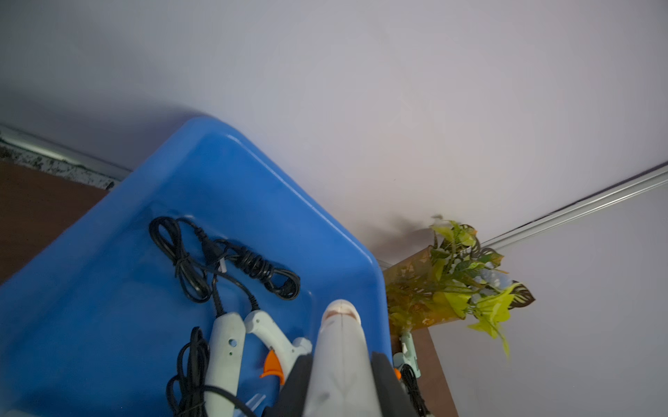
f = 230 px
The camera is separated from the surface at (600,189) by 58.8 centimetres.
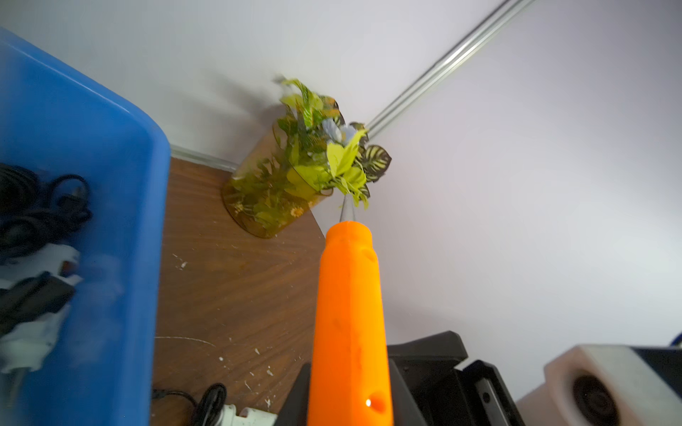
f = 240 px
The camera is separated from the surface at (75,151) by 24.4 centimetres.
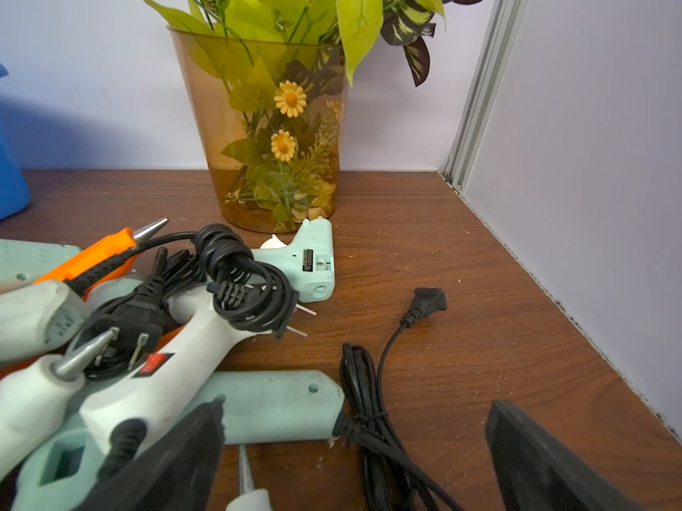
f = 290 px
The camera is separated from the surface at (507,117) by 41.9 centimetres.
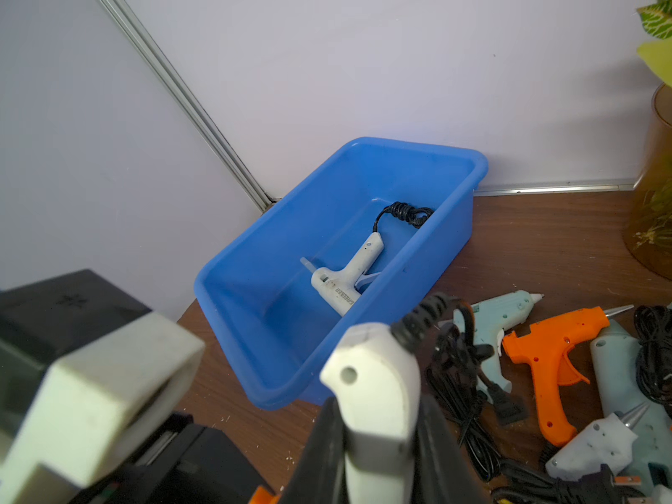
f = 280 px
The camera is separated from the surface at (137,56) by 65.2 centimetres.
